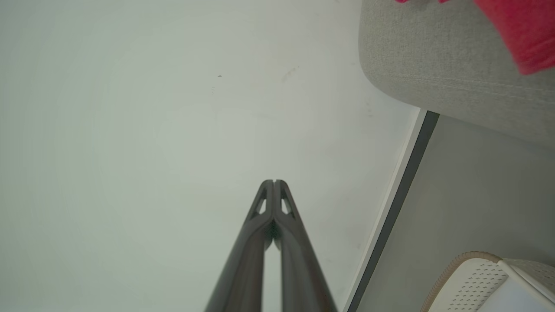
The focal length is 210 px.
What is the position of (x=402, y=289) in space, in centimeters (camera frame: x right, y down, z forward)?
(41.7, 37.9, 67.3)

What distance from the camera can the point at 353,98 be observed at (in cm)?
53.6

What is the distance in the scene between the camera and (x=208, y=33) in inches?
18.12

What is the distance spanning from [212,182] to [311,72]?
401 millimetres

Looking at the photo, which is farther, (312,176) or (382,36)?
(312,176)

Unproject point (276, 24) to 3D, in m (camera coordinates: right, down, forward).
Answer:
(0.004, -0.331, 0.459)

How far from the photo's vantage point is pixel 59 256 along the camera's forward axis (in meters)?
0.71

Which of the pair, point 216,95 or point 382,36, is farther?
point 216,95

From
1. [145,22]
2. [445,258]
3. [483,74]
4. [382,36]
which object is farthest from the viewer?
[445,258]

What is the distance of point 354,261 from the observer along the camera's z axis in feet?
2.59

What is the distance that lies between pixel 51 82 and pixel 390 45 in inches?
28.49

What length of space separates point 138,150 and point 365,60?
58.2 cm

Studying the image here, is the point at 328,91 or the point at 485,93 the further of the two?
the point at 328,91

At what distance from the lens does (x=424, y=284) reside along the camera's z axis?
0.59 meters

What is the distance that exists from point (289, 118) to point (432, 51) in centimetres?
37.1

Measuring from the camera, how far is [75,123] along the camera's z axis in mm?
526

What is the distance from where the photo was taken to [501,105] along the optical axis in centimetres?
15.9

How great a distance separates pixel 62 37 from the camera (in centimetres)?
44.4

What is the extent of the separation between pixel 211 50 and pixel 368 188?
57.8 centimetres

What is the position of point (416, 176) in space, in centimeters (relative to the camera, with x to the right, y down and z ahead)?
(44.1, 0.9, 64.7)

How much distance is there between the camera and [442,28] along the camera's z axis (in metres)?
0.18

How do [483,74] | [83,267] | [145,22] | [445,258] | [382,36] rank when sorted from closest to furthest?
[483,74] < [382,36] < [145,22] < [445,258] < [83,267]

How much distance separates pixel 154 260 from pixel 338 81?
2.720 ft
